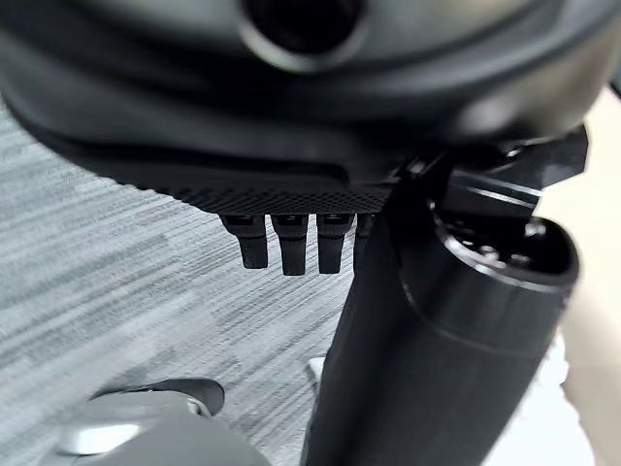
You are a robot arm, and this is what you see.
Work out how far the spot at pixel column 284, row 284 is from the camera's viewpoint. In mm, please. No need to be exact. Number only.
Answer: 619
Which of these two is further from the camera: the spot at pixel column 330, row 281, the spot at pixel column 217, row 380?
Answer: spot at pixel column 330, row 281
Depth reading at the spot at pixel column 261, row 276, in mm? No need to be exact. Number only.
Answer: 609
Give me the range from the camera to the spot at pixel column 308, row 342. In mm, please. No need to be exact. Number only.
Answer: 605
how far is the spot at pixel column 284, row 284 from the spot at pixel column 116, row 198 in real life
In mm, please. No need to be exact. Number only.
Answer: 362
